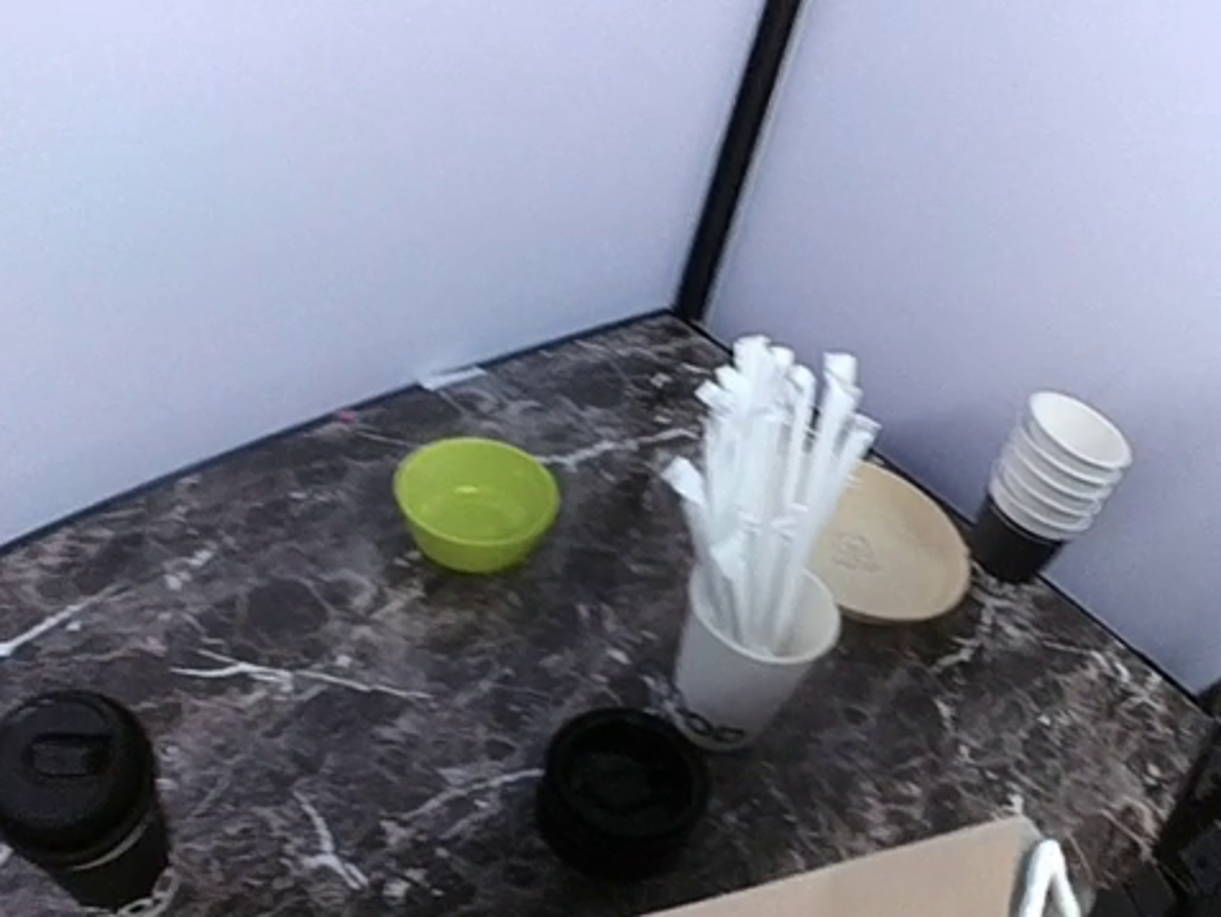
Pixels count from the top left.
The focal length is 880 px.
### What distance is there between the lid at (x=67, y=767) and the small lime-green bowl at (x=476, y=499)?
About 14.7 in.

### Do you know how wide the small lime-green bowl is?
About 4.4 in.

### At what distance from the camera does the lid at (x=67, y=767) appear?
About 12.0 in.

